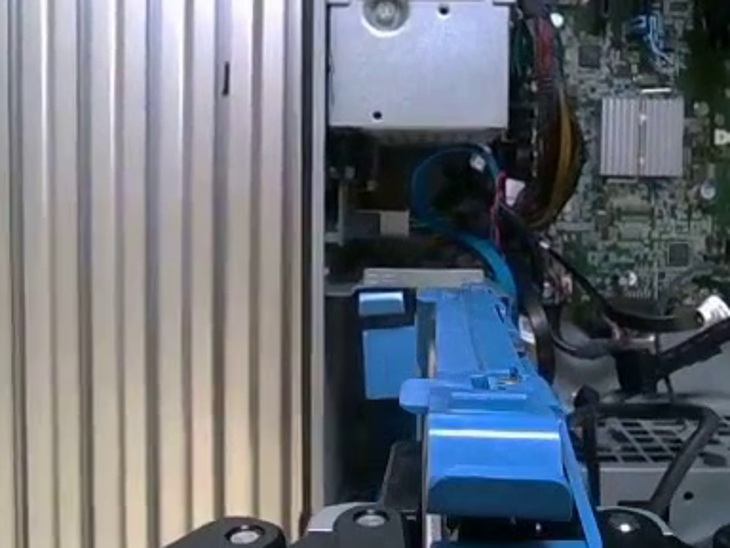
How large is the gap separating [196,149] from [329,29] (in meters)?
0.19

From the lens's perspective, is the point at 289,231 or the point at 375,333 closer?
the point at 375,333

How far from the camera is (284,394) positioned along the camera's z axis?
1.451ft

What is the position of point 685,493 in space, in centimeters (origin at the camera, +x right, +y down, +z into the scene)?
(14.5, 9.9, 33.3)

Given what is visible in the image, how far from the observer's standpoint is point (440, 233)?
13.04 inches

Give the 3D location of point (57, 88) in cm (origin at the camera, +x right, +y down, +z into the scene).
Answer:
(-17.4, -10.5, 43.2)

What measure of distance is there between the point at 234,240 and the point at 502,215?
173 mm

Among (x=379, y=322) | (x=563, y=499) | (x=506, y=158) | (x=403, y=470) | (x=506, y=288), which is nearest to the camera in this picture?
(x=563, y=499)

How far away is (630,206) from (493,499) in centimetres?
32.5

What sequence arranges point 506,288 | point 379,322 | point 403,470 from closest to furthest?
point 403,470 → point 379,322 → point 506,288

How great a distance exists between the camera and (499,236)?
12.76 inches

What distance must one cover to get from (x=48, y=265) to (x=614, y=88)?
0.33 meters

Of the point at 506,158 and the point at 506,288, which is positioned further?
the point at 506,158

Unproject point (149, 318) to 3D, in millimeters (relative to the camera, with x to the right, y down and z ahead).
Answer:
(-123, 25, 442)

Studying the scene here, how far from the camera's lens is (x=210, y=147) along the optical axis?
43.1 cm

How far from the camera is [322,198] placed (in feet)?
0.85

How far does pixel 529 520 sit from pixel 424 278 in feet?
0.57

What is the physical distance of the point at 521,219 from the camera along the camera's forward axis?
32.4 centimetres

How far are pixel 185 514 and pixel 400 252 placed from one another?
22.9cm

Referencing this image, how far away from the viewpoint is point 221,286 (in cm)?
43.8

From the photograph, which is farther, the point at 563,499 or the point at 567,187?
the point at 567,187

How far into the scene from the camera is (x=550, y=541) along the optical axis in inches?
4.04

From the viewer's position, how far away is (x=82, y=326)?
447 mm
